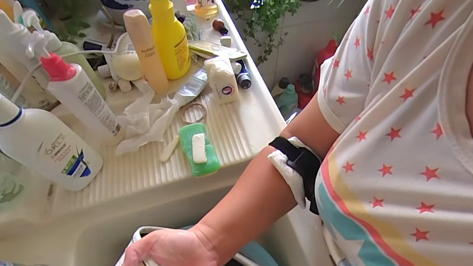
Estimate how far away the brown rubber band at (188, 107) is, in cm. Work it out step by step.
Opposite edges: (181, 113), (207, 113)
Physical size ~ 5.6 cm
Size in the image = 207 - 181 = 26 px
Focal length ~ 230 px
Depth = focal length * physical size / size in the image = 230 * 5.6 / 26 = 49.5 cm
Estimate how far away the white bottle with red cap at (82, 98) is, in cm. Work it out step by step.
Opposite edges: (41, 56), (123, 138)
Physical size ~ 19.9 cm
Size in the image = sqrt((123 - 41)**2 + (138 - 56)**2) = 116 px
Depth = focal length * physical size / size in the image = 230 * 19.9 / 116 = 39.5 cm
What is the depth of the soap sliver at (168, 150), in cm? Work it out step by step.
Opposite edges: (177, 135), (161, 162)
Physical size ~ 6.0 cm
Size in the image = sqrt((177 - 161)**2 + (162 - 135)**2) = 31 px
Depth = focal length * physical size / size in the image = 230 * 6.0 / 31 = 44.5 cm
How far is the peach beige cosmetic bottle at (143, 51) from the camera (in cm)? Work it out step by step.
Opposite edges: (131, 9), (164, 94)
Physical size ~ 18.3 cm
Size in the image = sqrt((164 - 131)**2 + (94 - 9)**2) = 91 px
Depth = focal length * physical size / size in the image = 230 * 18.3 / 91 = 46.3 cm
